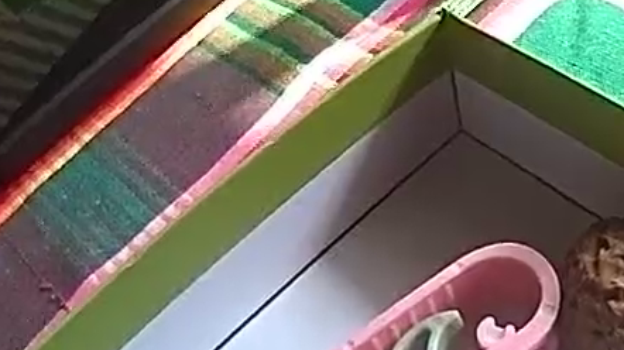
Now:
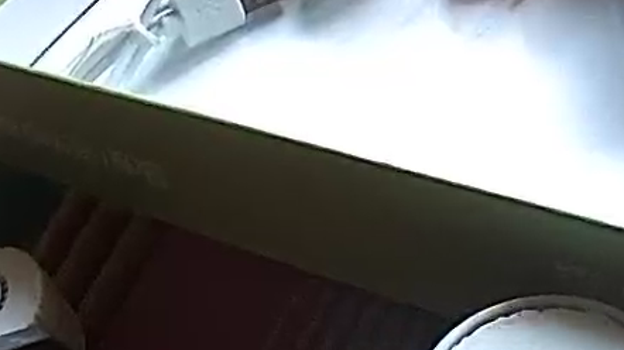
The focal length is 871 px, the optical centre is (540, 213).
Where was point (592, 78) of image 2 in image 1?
out of view
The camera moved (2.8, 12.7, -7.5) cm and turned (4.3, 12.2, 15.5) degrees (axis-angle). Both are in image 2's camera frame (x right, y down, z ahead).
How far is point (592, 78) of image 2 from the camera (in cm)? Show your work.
Same point in image 1: out of view, so can't triangulate
Depth ≈ 18.0 cm
